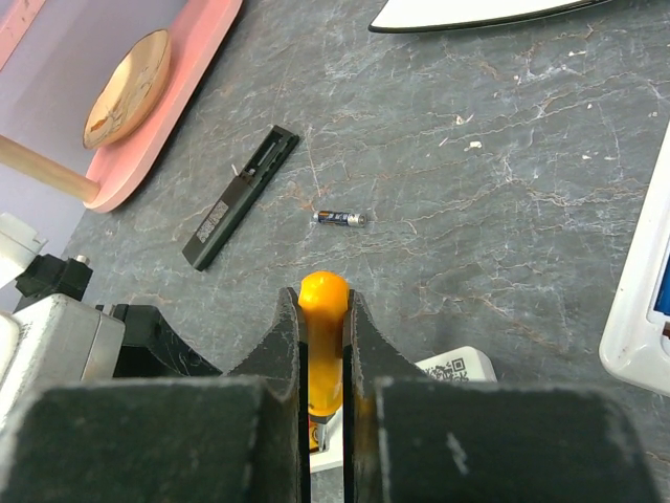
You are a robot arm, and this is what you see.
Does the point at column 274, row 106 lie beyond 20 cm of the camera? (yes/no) yes
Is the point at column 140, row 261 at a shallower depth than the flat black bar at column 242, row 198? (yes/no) no
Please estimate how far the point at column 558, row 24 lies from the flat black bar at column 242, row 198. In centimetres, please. about 26.5 cm
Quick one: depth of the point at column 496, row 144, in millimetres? about 248 mm
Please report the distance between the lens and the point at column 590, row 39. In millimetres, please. about 238 mm
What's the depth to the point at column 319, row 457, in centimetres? about 21.6 cm
